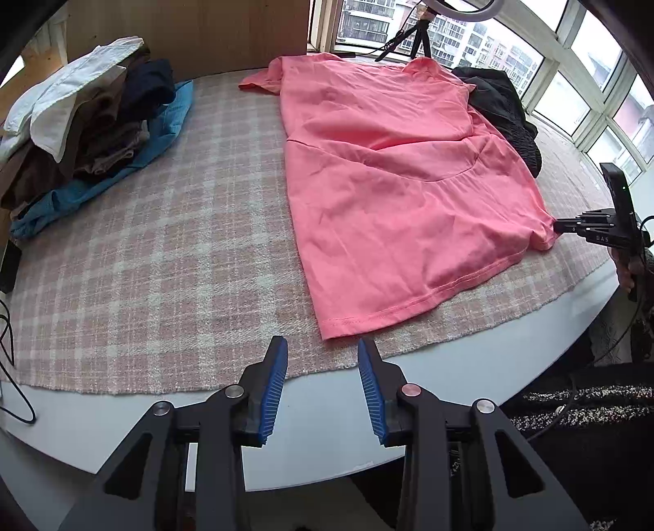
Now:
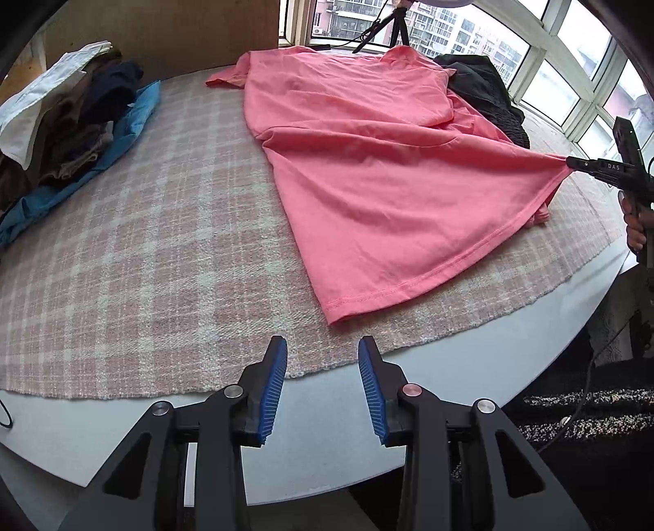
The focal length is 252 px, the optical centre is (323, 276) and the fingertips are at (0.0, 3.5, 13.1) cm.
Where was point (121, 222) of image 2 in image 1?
[169, 222]
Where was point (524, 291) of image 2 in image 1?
[531, 298]
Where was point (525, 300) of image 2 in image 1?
[531, 307]
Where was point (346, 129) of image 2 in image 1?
[374, 143]
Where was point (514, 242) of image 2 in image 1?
[524, 255]
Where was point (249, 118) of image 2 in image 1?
[287, 127]
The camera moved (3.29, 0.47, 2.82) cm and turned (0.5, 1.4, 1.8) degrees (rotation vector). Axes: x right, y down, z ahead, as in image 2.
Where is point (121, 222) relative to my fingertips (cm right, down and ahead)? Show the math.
In image 1: (169, 222)
Lens distortion: too large to triangulate
Depth ≈ 17.6 cm
Right of the camera ≈ -19.0 cm
Down from the camera ≈ -5.1 cm
Offset = (right, down, depth) - fingertips = (-19.0, -5.1, 17.6) - (0.0, 3.5, 13.1) = (-19.0, -8.6, 4.5) cm
Would the fingertips close on that exact spot? no
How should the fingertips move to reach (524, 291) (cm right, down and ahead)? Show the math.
In image 1: (531, 298)
Lens distortion: too large to triangulate
Depth ≈ 19.6 cm
Right of the camera ≈ 20.4 cm
Down from the camera ≈ 1.4 cm
Offset = (right, down, depth) - fingertips = (20.4, 1.4, 19.6) - (0.0, 3.5, 13.1) = (20.4, -2.1, 6.5) cm
Would the fingertips close on that exact spot? no
